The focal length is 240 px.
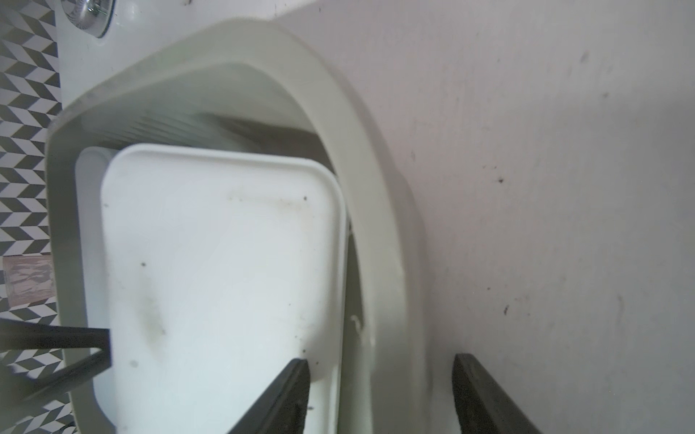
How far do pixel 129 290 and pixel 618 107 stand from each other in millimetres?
185

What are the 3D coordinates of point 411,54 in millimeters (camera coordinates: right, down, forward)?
(22, -66, 101)

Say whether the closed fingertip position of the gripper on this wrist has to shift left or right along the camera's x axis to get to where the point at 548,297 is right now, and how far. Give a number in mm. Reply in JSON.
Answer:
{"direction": "right", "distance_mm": 58}

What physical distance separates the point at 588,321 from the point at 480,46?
94 mm

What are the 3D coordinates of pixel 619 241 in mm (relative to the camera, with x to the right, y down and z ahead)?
(78, 5, 72)

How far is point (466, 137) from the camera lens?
9.2 centimetres

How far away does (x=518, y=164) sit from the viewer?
0.084m

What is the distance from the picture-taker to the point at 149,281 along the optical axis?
0.100 m

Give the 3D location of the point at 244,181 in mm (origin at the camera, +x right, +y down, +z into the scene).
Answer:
(-43, -15, 91)

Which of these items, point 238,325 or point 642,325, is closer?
point 642,325

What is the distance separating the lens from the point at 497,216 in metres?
0.088

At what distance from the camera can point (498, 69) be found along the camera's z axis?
86 mm

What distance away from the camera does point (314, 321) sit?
0.093 meters

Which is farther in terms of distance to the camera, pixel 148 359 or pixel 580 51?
pixel 148 359

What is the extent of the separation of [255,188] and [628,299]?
12.4cm

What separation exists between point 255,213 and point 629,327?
0.410ft

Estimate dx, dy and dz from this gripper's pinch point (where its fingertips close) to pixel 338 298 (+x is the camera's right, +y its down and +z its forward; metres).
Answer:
(-0.013, -0.024, 0.000)

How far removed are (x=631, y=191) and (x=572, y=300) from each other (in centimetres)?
3.4

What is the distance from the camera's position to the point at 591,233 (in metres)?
0.075

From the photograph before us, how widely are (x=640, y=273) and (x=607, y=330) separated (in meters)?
0.018

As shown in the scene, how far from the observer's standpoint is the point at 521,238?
8.4 cm

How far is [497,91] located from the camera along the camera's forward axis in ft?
0.284

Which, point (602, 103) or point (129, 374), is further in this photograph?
point (129, 374)

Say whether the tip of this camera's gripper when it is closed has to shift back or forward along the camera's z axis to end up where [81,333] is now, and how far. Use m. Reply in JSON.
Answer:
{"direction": "forward", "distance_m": 0.047}

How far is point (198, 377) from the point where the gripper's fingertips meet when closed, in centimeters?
7.4
